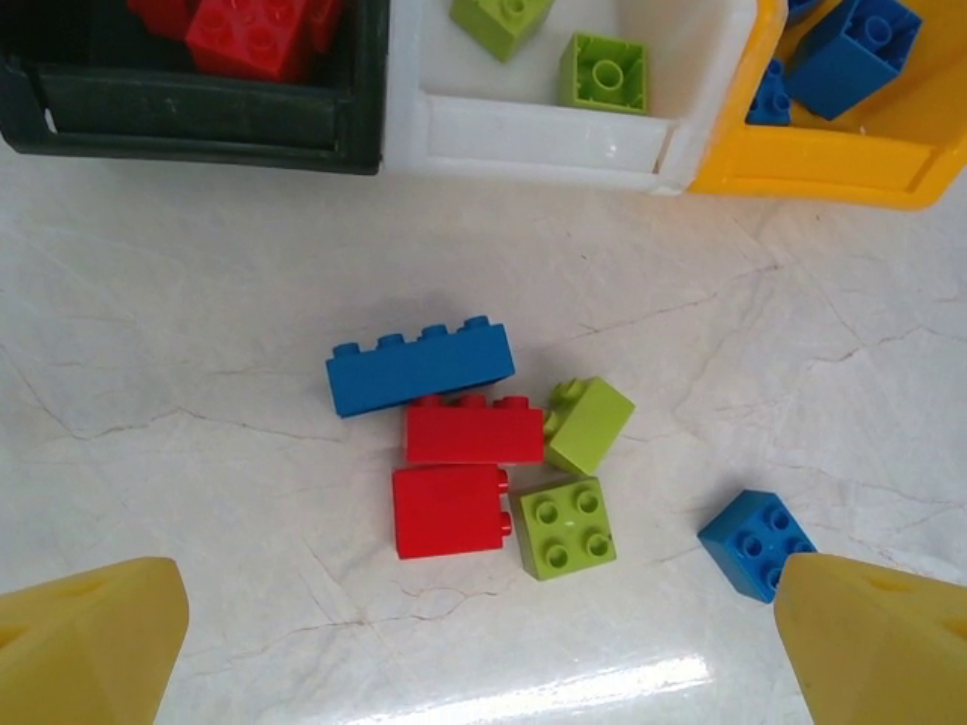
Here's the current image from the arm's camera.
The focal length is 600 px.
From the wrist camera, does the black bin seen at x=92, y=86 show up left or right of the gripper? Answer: Left.
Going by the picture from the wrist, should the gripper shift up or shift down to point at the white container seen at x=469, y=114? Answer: Up.
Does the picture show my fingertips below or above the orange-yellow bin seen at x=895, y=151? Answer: Below.
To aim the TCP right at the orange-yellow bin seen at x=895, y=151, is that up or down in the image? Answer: Up.
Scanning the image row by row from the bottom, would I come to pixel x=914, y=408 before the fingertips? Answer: No.
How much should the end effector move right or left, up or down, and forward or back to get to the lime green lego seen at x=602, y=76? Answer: Right 5.4 cm / up 7.3 cm / forward 21.0 cm.
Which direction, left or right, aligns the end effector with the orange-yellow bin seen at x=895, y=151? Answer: Right.
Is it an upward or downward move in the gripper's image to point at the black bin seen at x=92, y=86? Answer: Up.
